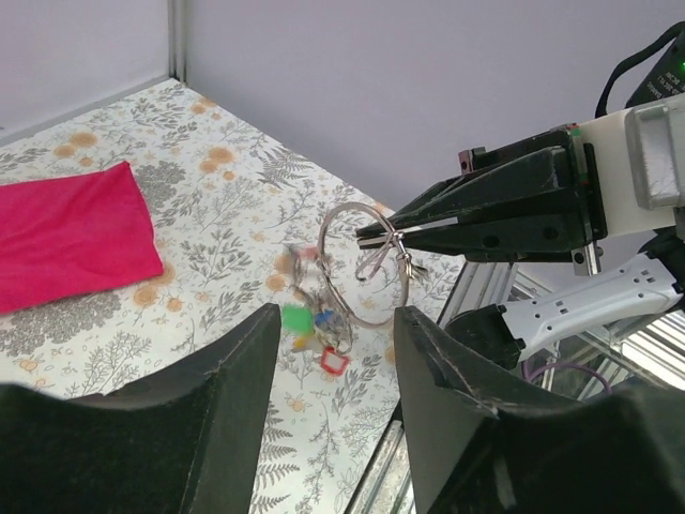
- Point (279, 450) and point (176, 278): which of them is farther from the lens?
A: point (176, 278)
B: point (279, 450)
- A
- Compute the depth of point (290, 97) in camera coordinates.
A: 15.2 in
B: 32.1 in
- B
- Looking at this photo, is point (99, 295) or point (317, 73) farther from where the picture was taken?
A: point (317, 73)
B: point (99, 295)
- A
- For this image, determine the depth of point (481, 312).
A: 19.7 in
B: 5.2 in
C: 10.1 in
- A
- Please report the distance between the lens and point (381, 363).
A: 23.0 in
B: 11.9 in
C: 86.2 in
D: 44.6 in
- A
